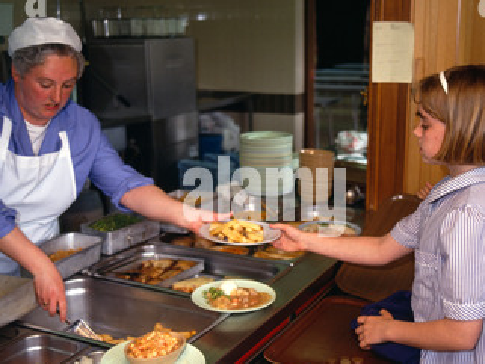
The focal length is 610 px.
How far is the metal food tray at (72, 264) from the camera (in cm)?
232.2
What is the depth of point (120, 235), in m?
2.555
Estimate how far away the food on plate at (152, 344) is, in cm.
157.2
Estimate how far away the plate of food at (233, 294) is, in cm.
205.9
